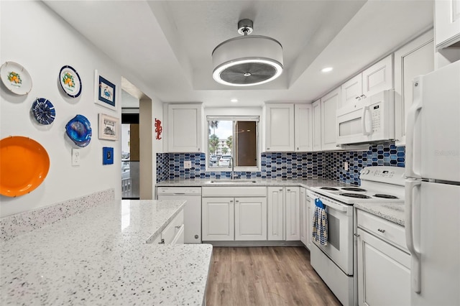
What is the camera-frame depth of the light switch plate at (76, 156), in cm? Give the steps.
Edge pixels: (75, 148), (75, 166)
True size across the line of sight ≈ 11.8 cm
Size in the image = 166 - 148 = 18 px
Focal length ≈ 210 px
Distance = focal length × true size / size in the image = 210 × 11.8 / 18 = 137.7 cm
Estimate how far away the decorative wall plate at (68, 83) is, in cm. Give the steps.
Edge pixels: (66, 65), (74, 98)
True size across the line of sight ≈ 21.7 cm
Size in the image = √((74 - 66)² + (98 - 65)²) = 34 px
Distance = focal length × true size / size in the image = 210 × 21.7 / 34 = 134.0 cm
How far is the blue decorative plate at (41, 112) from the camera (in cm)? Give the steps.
Edge pixels: (43, 97), (43, 125)
True size across the line of sight ≈ 15.1 cm
Size in the image = 125 - 97 = 28 px
Distance = focal length × true size / size in the image = 210 × 15.1 / 28 = 113.2 cm
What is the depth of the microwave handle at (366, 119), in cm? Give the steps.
Edge pixels: (366, 106), (367, 135)
True size across the line of sight ≈ 26.1 cm
Size in the image = √((367 - 366)² + (135 - 106)²) = 29 px
Distance = focal length × true size / size in the image = 210 × 26.1 / 29 = 189.0 cm
